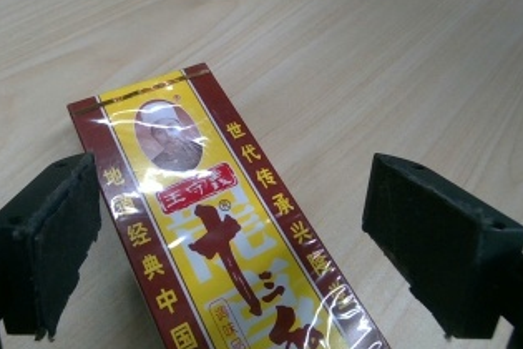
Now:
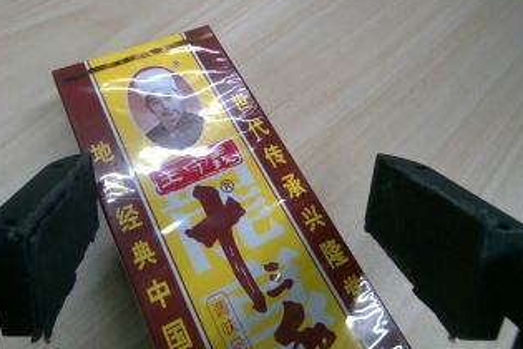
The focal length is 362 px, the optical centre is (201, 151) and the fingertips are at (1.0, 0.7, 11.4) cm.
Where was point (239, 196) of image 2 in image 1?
[235, 214]
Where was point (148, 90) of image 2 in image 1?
[153, 121]
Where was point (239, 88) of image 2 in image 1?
[233, 118]
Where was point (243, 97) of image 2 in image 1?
[236, 126]
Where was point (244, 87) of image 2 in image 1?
[237, 117]
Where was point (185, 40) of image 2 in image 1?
[184, 76]
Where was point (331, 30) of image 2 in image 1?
[313, 64]
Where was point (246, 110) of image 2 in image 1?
[240, 138]
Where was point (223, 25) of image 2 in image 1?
[217, 60]
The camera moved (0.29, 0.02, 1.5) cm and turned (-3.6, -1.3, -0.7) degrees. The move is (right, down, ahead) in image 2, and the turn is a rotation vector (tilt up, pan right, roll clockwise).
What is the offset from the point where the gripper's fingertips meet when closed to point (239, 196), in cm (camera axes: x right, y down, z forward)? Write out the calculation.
Same point in image 1: (235, 214)
Lens distortion: small
Without the rotation = (235, 214) rotated by (3.6, 1.3, 0.7) degrees = (242, 191)
Shift in y = 191 - 196 = -5 px, too small to triangulate
Estimated depth: about 10.6 cm
Right of the camera = (x - centre x) * depth / focal length = (239 - 201) * 10.6 / 362 = 1.1 cm
Down from the camera = (y - centre y) * depth / focal length = (196 - 151) * 10.6 / 362 = 1.3 cm
From the fingertips = (right, down, depth) - fingertips = (1.1, 1.3, 10.6) - (1.0, 0.7, 11.4) = (0.1, 0.6, -0.8) cm
Between the fingers? yes
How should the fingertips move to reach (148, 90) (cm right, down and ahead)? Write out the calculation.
Same point in image 1: (153, 121)
Lens distortion: small
Without the rotation = (153, 121) rotated by (3.6, 1.3, 0.7) degrees = (162, 98)
Shift in x = 162 - 148 = 14 px
Pixels from centre = 162 - 201 = -39 px
Depth = (focal length * move right - pixels from centre * move ahead) / shift = (362 * 0.29 - (-39) * 1.5) / 14 = (104.98 - (-58.5)) / 14 = 163.48 / 14 = 11.7 cm
Right of the camera = (x - centre x) * depth / focal length = (148 - 201) * 11.7 / 362 = -1.7 cm
Down from the camera = (y - centre y) * depth / focal length = (90 - 151) * 11.7 / 362 = -2.0 cm
From the fingertips = (right, down, depth) - fingertips = (-1.7, -2.0, 11.7) - (1.0, 0.7, 11.4) = (-2.7, -2.7, 0.3) cm
Between the fingers? no
